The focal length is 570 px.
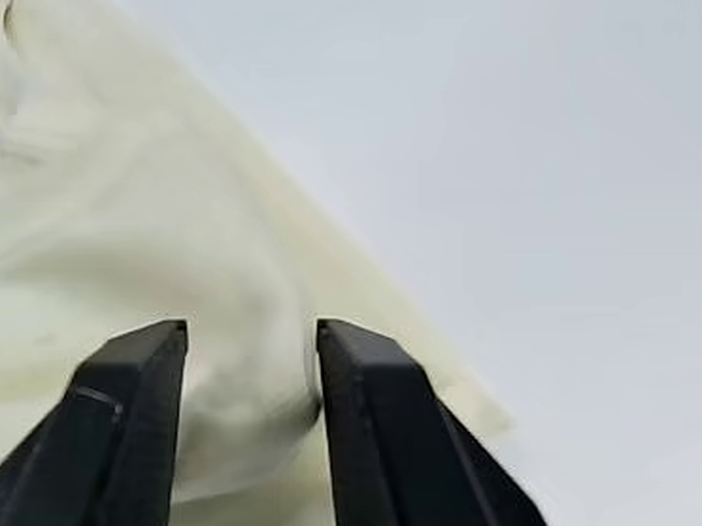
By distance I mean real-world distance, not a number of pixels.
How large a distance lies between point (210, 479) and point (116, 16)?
17.2cm

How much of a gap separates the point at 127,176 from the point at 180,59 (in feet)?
0.172

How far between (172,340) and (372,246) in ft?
0.189

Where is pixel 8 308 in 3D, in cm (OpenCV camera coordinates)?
(-8.5, 1.1, 13.1)

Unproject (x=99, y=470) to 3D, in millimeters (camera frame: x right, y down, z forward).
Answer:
(-27, 22, 57)

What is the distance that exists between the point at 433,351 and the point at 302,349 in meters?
0.025

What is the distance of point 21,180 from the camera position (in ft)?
0.513

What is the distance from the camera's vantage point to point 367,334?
0.093m

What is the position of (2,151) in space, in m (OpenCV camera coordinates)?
(-0.107, -0.035, 0.165)

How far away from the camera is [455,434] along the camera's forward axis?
0.222ft

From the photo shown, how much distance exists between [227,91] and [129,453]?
12.9cm

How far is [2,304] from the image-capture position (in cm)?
13.2

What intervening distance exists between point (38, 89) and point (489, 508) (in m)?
0.185

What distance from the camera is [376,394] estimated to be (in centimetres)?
7.0

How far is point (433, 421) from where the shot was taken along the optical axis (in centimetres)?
6.8

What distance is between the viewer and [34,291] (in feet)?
0.434

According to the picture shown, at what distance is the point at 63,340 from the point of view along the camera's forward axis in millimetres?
122

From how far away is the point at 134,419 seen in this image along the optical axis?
64mm
